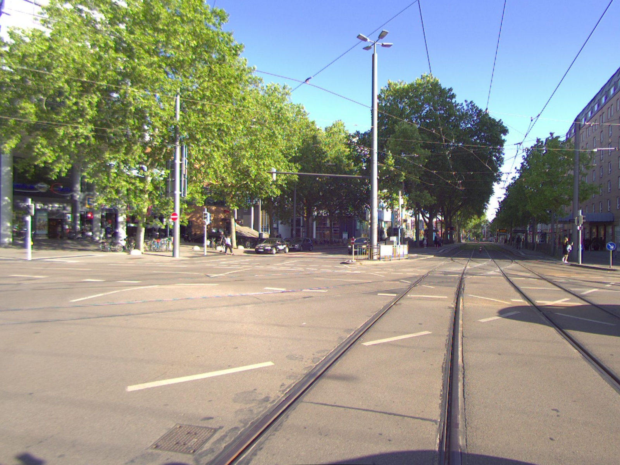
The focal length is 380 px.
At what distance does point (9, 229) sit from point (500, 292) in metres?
41.4

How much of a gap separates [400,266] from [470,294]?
1052 centimetres

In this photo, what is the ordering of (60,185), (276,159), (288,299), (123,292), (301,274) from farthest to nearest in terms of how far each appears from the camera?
(60,185), (276,159), (301,274), (123,292), (288,299)

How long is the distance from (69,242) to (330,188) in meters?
33.8

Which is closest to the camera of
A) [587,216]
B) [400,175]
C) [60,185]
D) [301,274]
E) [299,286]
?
[299,286]

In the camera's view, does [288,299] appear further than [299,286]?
No

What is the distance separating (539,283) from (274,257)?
20.1 metres

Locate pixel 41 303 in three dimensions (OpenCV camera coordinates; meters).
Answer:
(-5.87, 1.50, 8.82)

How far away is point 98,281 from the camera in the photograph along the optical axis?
43.2 ft

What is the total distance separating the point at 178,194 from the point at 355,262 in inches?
558

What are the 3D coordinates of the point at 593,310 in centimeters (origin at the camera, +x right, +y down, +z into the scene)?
(617, 163, 787)

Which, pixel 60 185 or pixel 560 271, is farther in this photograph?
pixel 60 185

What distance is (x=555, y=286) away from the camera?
39.4 feet

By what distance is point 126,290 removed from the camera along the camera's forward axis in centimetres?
1088

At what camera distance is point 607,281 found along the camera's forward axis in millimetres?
13391

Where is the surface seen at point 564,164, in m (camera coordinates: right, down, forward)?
(20.70, -5.32, 29.67)

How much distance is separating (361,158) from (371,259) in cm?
2423

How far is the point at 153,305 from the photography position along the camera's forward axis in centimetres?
867

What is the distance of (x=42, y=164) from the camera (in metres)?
25.6

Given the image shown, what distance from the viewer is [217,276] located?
1477 cm

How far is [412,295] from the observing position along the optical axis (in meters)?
9.92

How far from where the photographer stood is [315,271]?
1692 cm

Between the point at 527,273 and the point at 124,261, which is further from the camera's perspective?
the point at 124,261
